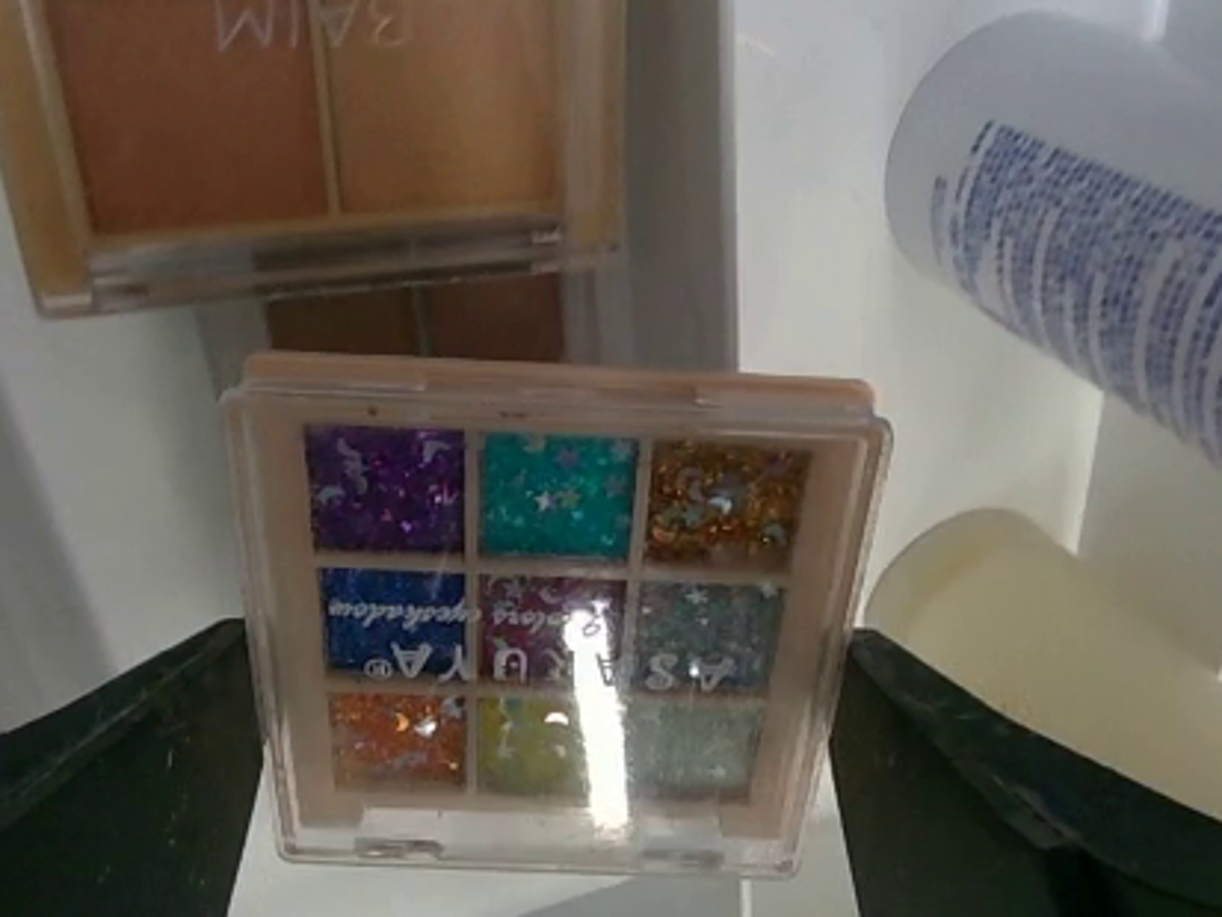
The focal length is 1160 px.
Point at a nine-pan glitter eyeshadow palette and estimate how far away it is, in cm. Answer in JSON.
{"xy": [554, 599], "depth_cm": 13.2}
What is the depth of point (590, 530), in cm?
12.8
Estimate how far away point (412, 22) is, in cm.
12.3
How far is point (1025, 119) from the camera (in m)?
0.151
